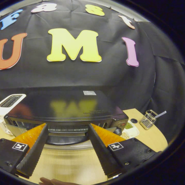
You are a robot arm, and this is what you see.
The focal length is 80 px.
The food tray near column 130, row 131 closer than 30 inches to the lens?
Yep.
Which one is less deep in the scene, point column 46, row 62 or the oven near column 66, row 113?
oven near column 66, row 113
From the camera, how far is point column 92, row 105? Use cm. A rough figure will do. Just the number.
24
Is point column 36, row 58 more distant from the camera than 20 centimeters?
Yep.
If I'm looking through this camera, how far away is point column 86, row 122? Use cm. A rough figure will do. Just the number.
17
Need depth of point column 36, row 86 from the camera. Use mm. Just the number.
417
